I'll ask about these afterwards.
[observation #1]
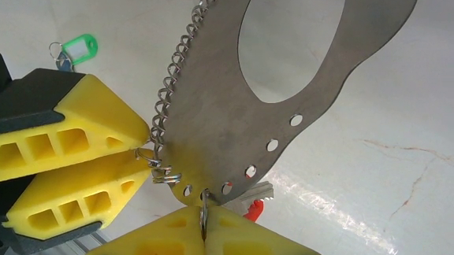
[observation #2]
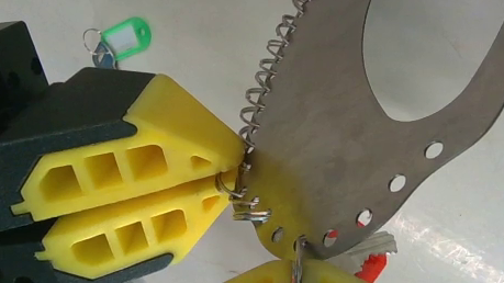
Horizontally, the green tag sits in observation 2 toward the left.
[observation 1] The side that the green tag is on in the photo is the left.
